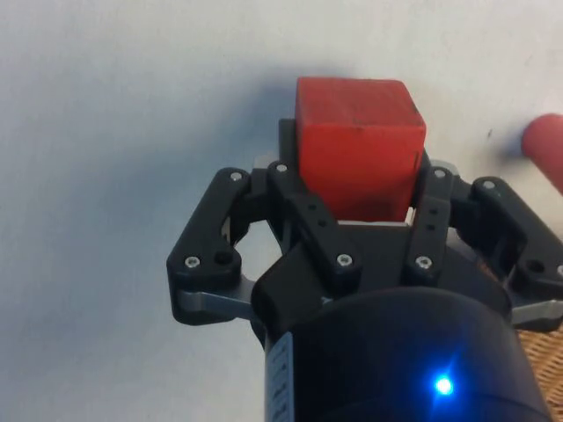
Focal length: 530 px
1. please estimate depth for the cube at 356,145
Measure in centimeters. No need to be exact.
Its depth is about 18cm.
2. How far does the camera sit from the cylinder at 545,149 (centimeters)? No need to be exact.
28cm.
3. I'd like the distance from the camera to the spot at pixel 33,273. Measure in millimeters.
336mm or so.
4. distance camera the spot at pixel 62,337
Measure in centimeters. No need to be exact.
The depth is 37cm.
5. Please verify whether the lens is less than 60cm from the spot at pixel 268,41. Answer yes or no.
yes
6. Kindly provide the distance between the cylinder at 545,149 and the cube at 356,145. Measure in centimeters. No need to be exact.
About 15cm apart.
